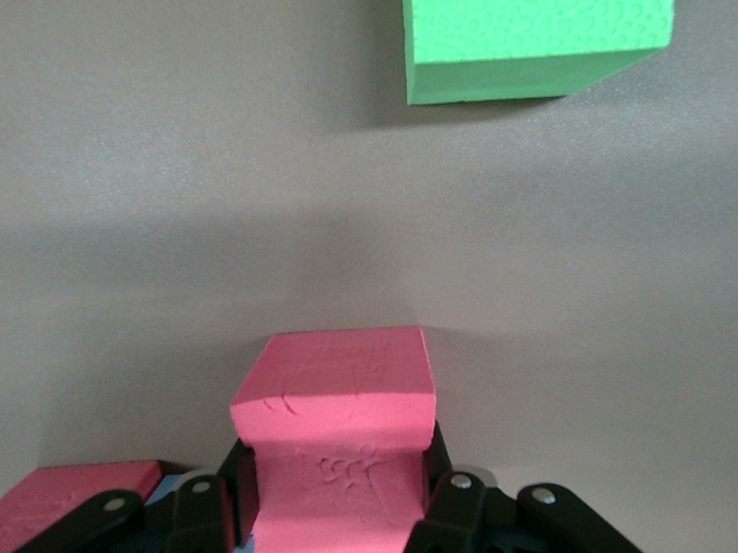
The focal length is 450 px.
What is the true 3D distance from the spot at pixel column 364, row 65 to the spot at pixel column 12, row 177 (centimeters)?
14.9
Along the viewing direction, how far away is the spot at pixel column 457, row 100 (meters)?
0.161
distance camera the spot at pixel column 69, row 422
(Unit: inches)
7.9
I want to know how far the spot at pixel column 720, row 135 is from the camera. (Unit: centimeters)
16.4
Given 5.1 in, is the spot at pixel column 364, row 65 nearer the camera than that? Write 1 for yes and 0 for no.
0
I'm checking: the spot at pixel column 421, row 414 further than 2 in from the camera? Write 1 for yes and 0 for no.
1
